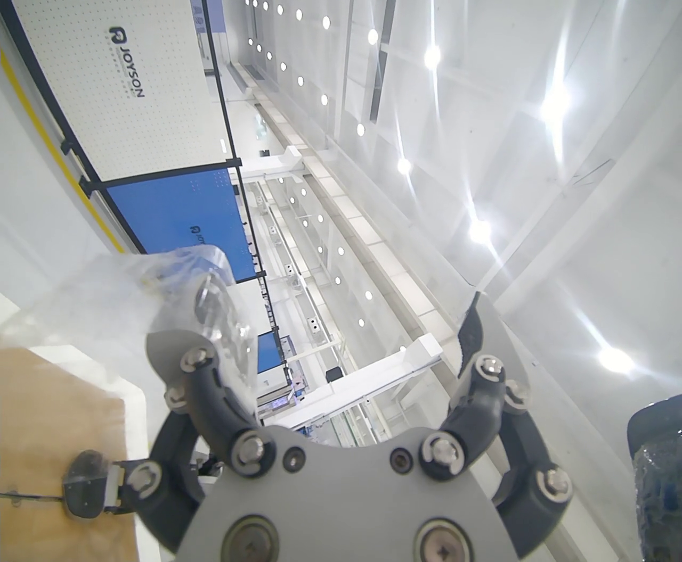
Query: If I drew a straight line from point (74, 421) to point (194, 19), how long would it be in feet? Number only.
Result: 7.7
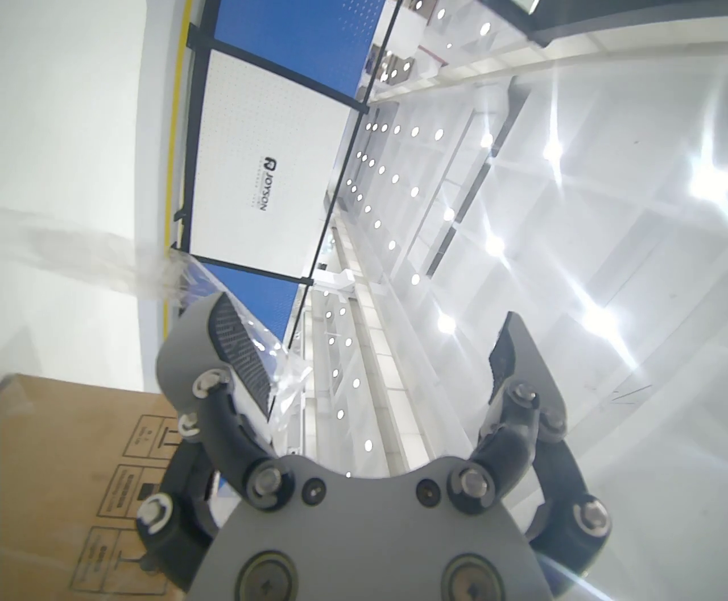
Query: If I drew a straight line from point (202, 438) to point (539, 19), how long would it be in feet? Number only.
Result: 1.8
